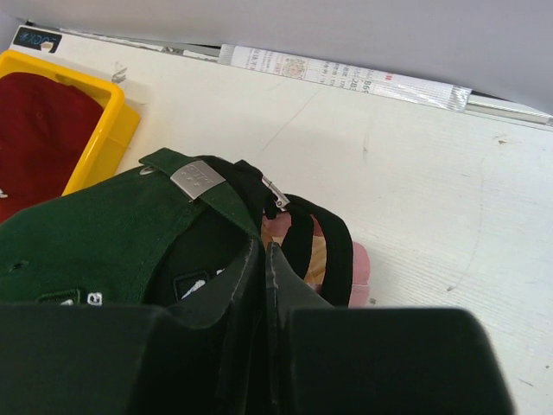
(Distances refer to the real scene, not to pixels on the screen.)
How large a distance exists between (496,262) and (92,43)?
0.63 metres

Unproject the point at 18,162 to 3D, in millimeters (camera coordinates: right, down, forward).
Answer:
(-318, -62, 411)

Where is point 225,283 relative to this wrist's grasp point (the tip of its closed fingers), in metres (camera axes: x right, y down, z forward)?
(-0.008, 0.004, -0.052)

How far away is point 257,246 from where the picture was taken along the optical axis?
13.6cm

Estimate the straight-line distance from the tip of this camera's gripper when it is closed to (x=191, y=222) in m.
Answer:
0.04

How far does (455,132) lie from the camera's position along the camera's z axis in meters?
0.35

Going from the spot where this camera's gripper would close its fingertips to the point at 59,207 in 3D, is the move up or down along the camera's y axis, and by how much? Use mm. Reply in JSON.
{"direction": "up", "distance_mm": 19}

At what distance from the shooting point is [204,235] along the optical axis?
0.15m

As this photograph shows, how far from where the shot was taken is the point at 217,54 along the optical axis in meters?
0.47

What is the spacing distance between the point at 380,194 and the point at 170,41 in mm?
392

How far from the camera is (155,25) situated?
0.48 m

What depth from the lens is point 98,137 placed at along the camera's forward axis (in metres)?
0.41

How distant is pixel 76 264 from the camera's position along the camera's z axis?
0.14 meters

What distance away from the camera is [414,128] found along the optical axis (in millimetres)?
365

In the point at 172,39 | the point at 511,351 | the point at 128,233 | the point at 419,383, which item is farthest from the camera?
the point at 172,39

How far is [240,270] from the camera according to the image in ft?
0.35

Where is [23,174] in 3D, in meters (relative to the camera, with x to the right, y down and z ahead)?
(-0.316, -0.048, 0.418)

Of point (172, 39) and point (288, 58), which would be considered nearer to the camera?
point (288, 58)

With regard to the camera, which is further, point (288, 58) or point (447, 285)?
point (288, 58)

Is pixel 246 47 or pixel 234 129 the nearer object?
pixel 234 129

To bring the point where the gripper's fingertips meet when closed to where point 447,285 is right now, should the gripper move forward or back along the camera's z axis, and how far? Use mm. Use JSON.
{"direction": "forward", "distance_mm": 177}

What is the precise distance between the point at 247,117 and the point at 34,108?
0.886ft

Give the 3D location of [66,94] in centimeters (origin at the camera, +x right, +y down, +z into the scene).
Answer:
(-28.1, -15.8, 44.8)

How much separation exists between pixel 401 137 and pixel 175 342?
37.4cm

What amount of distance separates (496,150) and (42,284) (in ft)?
1.27

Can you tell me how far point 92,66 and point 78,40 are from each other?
2.64 inches

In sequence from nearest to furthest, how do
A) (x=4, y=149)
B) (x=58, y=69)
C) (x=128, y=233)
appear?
(x=128, y=233)
(x=4, y=149)
(x=58, y=69)
